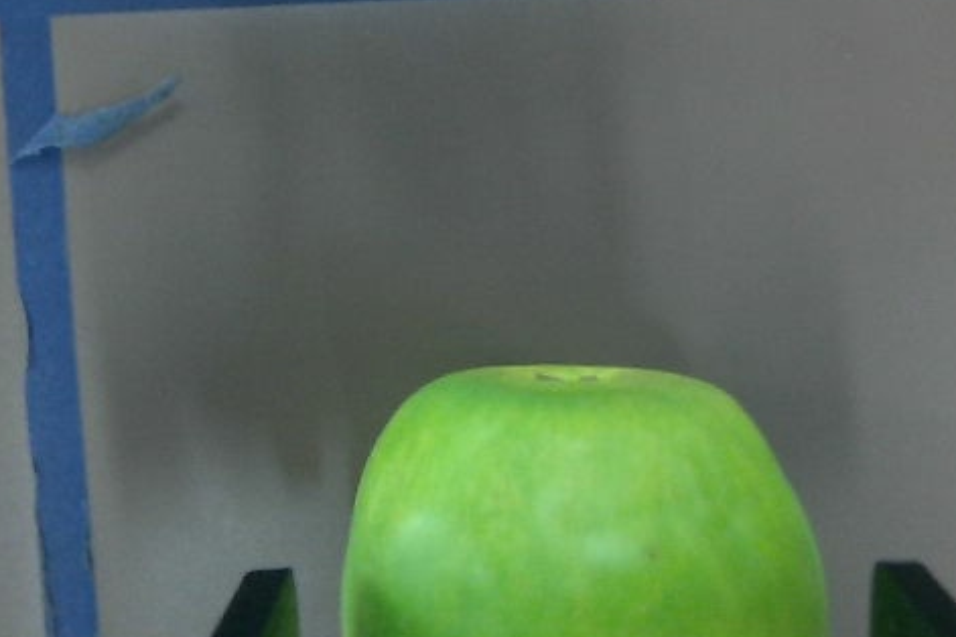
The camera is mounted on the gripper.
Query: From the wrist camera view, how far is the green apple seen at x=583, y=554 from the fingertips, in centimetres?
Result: 1.9 centimetres
